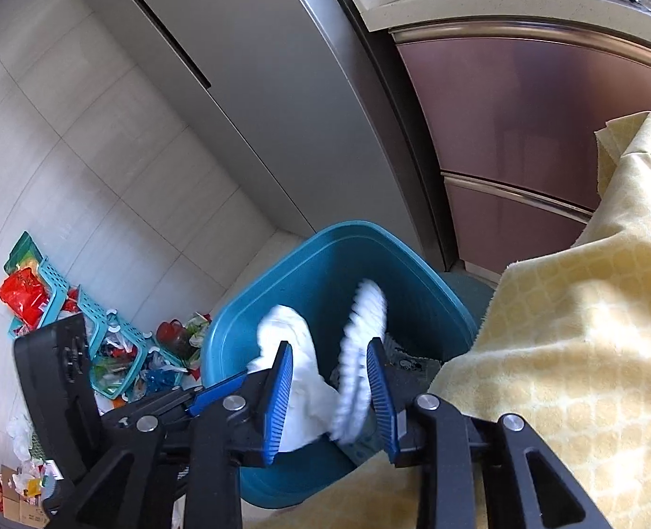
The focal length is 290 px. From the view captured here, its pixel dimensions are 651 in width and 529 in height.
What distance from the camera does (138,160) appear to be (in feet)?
3.149

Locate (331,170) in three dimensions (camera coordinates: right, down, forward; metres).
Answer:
(0.014, -0.236, 0.702)

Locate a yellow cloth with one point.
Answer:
[584,328]

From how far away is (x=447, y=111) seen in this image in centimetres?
44.1

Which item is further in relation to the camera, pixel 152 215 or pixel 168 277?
pixel 168 277

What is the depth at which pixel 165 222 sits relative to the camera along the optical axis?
3.713ft

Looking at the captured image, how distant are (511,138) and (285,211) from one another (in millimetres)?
915

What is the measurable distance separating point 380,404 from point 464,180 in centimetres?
58.7

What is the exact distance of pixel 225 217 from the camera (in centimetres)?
130.6

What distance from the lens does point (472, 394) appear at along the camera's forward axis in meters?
0.091

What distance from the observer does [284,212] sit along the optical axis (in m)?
1.179

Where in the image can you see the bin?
[325,258]

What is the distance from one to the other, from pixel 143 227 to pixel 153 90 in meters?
0.592

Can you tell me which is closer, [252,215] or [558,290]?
[558,290]

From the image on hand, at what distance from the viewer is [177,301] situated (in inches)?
50.07

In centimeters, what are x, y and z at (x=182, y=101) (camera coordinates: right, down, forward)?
(-52.9, -61.1, 85.9)

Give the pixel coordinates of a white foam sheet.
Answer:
(358, 356)

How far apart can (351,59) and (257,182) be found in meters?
0.766

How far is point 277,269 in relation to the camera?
26.8 cm

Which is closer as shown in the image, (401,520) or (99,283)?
(401,520)
